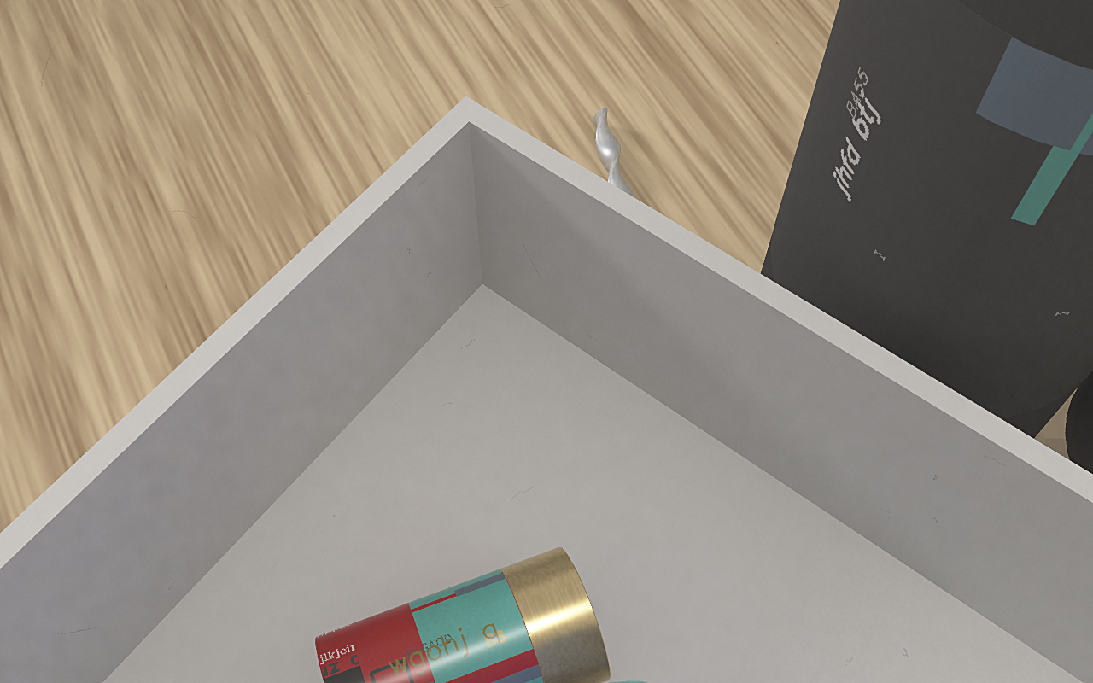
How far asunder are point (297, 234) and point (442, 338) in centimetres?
6.0

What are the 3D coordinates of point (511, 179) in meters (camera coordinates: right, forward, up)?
(-0.009, 0.287, 0.040)

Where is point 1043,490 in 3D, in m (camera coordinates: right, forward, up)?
(0.102, 0.238, -0.031)

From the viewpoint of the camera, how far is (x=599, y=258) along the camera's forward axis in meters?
0.287

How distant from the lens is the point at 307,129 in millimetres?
376

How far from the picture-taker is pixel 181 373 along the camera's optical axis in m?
0.245

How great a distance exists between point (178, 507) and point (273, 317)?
51 millimetres

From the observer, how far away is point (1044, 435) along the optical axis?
1.051ft

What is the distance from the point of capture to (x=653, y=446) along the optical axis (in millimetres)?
316

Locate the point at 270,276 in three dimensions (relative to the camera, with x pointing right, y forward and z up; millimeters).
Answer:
(-83, 347, 20)

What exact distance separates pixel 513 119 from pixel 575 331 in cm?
8.9

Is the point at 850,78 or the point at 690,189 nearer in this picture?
the point at 850,78

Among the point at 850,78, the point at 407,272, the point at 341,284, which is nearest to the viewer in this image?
the point at 850,78

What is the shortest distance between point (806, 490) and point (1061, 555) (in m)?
0.069

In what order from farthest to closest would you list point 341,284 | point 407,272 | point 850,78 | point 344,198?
point 344,198 → point 407,272 → point 341,284 → point 850,78

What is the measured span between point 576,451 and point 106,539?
0.403 feet

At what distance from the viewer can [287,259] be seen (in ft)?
1.149

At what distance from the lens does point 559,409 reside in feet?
1.055

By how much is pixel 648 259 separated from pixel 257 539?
0.412ft

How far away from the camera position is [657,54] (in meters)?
0.392

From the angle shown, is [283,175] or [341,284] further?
[283,175]

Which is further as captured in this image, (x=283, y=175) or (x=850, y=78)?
(x=283, y=175)

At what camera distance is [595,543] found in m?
0.302
